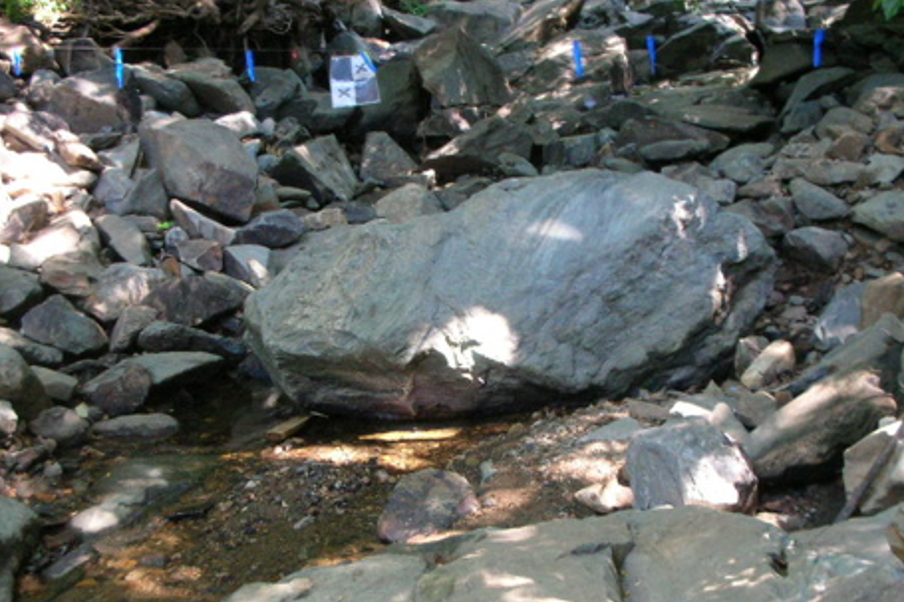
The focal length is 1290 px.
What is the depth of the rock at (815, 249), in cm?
485.0
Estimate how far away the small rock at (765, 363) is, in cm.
400.0
